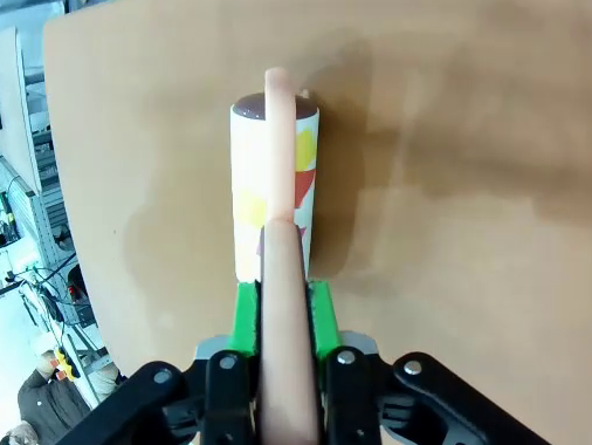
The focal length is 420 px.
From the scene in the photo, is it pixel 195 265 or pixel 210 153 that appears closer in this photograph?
pixel 210 153

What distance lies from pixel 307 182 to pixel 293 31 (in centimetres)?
8.2

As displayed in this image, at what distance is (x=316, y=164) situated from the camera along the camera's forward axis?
0.700 feet

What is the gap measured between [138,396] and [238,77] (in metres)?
0.20

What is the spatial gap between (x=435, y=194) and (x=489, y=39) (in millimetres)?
74

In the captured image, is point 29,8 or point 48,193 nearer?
point 48,193

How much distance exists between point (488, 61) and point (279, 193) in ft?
0.33

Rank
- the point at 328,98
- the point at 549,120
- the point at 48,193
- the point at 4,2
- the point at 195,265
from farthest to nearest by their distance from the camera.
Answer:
the point at 4,2 > the point at 48,193 > the point at 195,265 > the point at 328,98 > the point at 549,120

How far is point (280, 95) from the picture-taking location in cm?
16.4

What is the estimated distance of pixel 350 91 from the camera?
199 millimetres

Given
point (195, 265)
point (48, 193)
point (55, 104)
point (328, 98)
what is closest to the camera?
point (328, 98)

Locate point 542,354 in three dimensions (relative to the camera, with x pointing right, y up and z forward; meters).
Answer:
(0.117, -0.063, 0.172)

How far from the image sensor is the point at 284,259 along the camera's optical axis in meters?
0.16

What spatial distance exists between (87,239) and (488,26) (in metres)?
0.56

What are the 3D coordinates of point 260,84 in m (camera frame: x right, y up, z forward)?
(-0.021, 0.079, 0.237)

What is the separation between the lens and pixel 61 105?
1.561 ft

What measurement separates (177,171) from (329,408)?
0.872 feet

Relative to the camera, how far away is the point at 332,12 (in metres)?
0.19

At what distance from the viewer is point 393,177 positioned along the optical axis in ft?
0.65

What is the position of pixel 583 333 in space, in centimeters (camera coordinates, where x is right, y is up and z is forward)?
(12.8, -5.0, 15.5)

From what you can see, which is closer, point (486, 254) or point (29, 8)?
point (486, 254)

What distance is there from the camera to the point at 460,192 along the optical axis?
178mm

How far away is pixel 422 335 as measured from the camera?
0.22m
